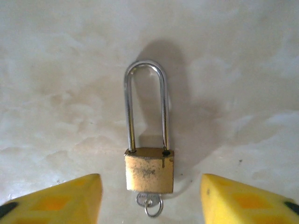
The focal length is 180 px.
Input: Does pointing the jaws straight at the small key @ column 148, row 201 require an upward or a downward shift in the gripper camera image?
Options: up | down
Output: down
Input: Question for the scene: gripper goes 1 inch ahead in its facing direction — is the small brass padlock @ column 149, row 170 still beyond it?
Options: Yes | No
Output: No
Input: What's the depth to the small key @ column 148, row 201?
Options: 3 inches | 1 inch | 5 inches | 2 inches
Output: 5 inches
